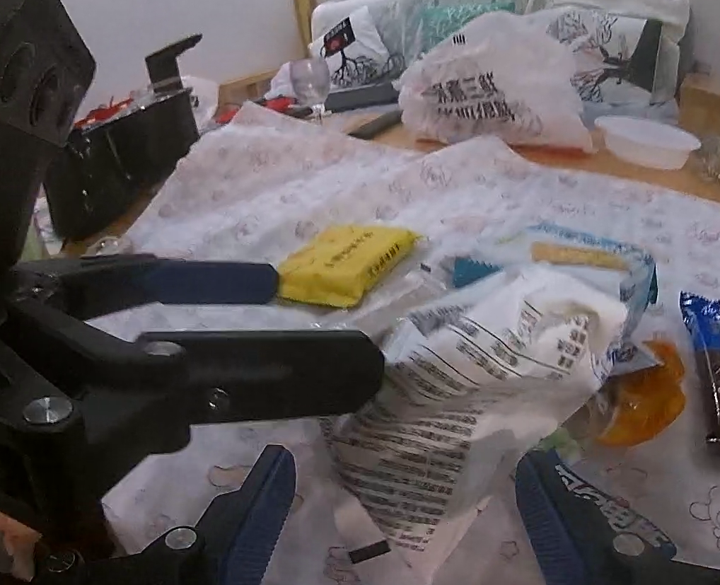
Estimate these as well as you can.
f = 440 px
How big is the depth gap between the surface at (326, 54) and the surface at (306, 75), in centimeters? Format: JSON
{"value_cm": 129.6}
Camera-wise, the surface at (711, 401) or the surface at (325, 28), which is closer? Format: JSON
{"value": "surface at (711, 401)"}
What's the distance from my viewpoint to the surface at (235, 246), in centimeters? Format: JSON
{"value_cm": 35.5}
